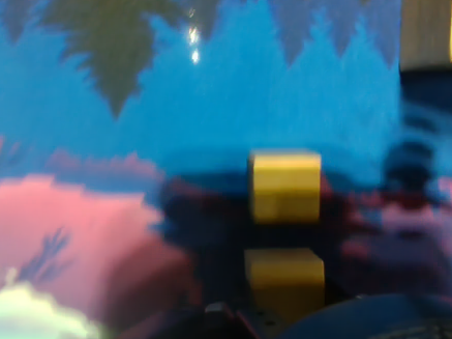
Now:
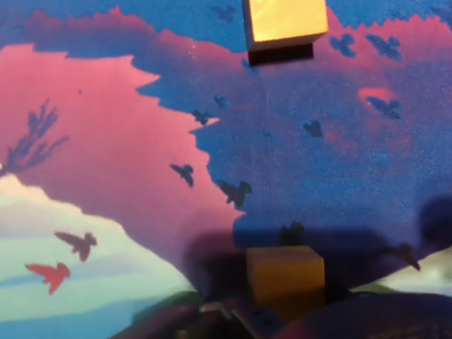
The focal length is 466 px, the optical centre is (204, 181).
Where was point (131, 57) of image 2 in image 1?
[140, 194]
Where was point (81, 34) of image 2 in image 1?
[95, 171]
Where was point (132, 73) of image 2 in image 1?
[139, 208]
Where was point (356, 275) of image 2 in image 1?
out of view
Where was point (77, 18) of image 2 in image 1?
[93, 156]
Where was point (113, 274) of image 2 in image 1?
out of view
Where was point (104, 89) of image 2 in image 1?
[113, 220]
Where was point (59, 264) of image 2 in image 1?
out of view
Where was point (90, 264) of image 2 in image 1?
out of view
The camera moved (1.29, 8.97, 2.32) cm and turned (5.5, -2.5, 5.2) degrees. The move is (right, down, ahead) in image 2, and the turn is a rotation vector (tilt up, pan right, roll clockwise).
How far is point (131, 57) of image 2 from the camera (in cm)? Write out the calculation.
In image 1: (140, 194)
Lens distortion: small
Corrected for the turn = (140, 194) rotated by (-5.5, 2.5, -5.2) degrees = (164, 244)
Shift in y = 244 − 57 = 187 px
Pixels from centre = 244 − 181 = 63 px
Depth = (focal length × move down − pixels from centre × move ahead) ÷ shift = (466 × 8.97 − 63 × 2.32) ÷ 187 = (4180.02 − 146.16) ÷ 187 = 4033.86 ÷ 187 = 21.6 cm
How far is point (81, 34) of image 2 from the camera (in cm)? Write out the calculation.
In image 1: (95, 171)
Lens distortion: small
Corrected for the turn = (95, 171) rotated by (-5.5, 2.5, -5.2) degrees = (117, 225)
Shift in y = 225 − 34 = 191 px
Pixels from centre = 225 − 181 = 44 px
Depth = (focal length × move down − pixels from centre × move ahead) ÷ shift = (466 × 8.97 − 44 × 2.32) ÷ 191 = (4180.02 − 102.08) ÷ 191 = 4077.94 ÷ 191 = 21.4 cm
